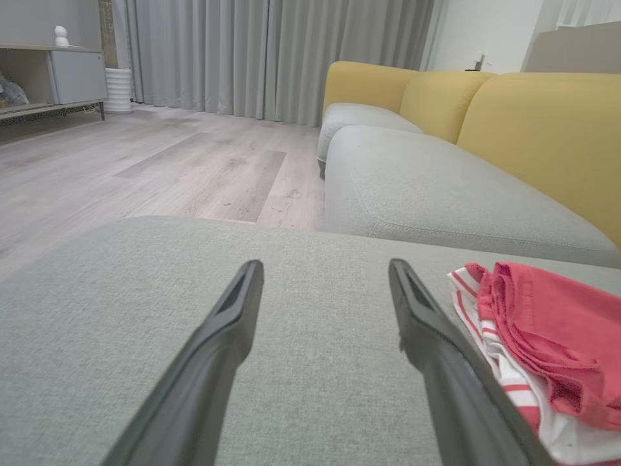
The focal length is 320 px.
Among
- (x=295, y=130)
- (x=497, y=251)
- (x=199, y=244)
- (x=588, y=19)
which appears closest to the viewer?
(x=199, y=244)

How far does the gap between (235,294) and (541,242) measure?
0.65 m

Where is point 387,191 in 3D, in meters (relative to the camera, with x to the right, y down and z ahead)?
(0.157, -0.084, 0.648)

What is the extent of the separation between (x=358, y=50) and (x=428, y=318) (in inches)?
146.41

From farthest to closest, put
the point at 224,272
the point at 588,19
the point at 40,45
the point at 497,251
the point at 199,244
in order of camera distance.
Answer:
the point at 40,45 → the point at 588,19 → the point at 497,251 → the point at 199,244 → the point at 224,272

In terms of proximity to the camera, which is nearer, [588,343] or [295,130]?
[588,343]

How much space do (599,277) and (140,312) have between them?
1.653 feet

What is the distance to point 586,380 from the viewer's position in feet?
0.50

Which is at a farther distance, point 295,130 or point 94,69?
point 295,130

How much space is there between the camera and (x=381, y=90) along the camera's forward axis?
263.5 cm

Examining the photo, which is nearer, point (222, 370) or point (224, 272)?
point (222, 370)

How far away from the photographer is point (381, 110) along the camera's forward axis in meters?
2.30

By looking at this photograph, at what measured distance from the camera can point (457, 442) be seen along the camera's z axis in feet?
0.18

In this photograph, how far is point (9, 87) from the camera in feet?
6.07

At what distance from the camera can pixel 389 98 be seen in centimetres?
262.1

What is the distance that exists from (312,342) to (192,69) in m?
3.77

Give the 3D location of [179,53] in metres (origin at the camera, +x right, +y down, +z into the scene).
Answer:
(-1.316, -1.807, 3.266)

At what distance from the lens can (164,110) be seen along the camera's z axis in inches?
127.94

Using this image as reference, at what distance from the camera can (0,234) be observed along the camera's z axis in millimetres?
965

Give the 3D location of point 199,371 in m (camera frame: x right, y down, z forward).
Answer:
(-0.023, 0.029, 0.065)

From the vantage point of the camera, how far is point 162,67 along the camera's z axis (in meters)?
3.32

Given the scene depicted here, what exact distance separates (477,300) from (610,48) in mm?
1444

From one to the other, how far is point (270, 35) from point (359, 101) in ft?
4.09
